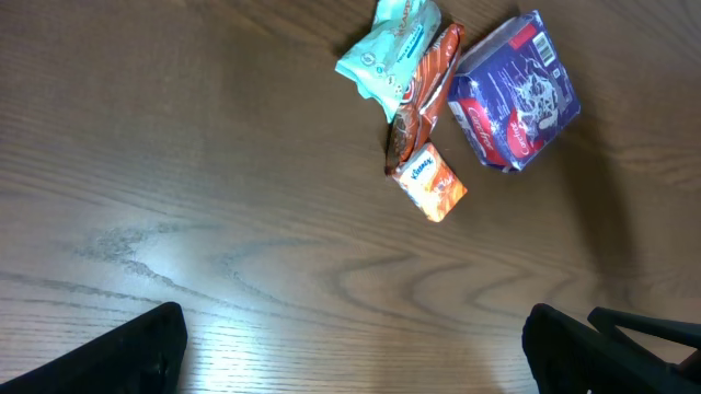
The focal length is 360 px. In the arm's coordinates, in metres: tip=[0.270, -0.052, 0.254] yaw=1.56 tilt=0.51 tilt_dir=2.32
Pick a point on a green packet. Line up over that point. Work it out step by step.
Green packet: at (380, 60)
Going straight down, the gripper lands at: (246, 203)
Error right in the picture ~ 0.119 m
Error up in the picture ~ 0.135 m
Picture right, in the arm's axes = (cos(yaw), sin(yaw)) = (cos(1.56), sin(1.56)) = (0.011, 1.000)
Picture up, in the arm's axes = (-sin(yaw), cos(yaw)) = (-1.000, 0.011)
Move = error right * picture right + error up * picture up = 0.119 * (0.011, 1.000) + 0.135 * (-1.000, 0.011) = (-0.134, 0.120) m
Target = tip + move = (0.270, -0.052) + (-0.134, 0.120) = (0.136, 0.068) m
Length of the move = sqrt((-0.134)**2 + 0.120**2) = 0.180 m
Lined up already (within 0.02 m)? 0.180 >= 0.02, so no
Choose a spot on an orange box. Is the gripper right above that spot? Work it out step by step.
Orange box: at (424, 176)
Going straight down, the gripper lands at: (246, 203)
Error right in the picture ~ 0.176 m
Error up in the picture ~ 0.026 m
Picture right, in the arm's axes = (cos(yaw), sin(yaw)) = (cos(1.56), sin(1.56)) = (0.011, 1.000)
Picture up, in the arm's axes = (-sin(yaw), cos(yaw)) = (-1.000, 0.011)
Move = error right * picture right + error up * picture up = 0.176 * (0.011, 1.000) + 0.026 * (-1.000, 0.011) = (-0.024, 0.176) m
Target = tip + move = (0.270, -0.052) + (-0.024, 0.176) = (0.246, 0.124) m
Length of the move = sqrt((-0.024)**2 + 0.176**2) = 0.178 m
Lined up (within 0.02 m)? 0.178 >= 0.02, so no
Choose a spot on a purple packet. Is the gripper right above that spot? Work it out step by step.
Purple packet: at (512, 99)
Going straight down, the gripper lands at: (246, 203)
Error right in the picture ~ 0.258 m
Error up in the picture ~ 0.107 m
Picture right, in the arm's axes = (cos(yaw), sin(yaw)) = (cos(1.56), sin(1.56)) = (0.011, 1.000)
Picture up, in the arm's axes = (-sin(yaw), cos(yaw)) = (-1.000, 0.011)
Move = error right * picture right + error up * picture up = 0.258 * (0.011, 1.000) + 0.107 * (-1.000, 0.011) = (-0.104, 0.259) m
Target = tip + move = (0.270, -0.052) + (-0.104, 0.259) = (0.166, 0.207) m
Length of the move = sqrt((-0.104)**2 + 0.259**2) = 0.279 m
Lined up (within 0.02 m)? 0.279 >= 0.02, so no
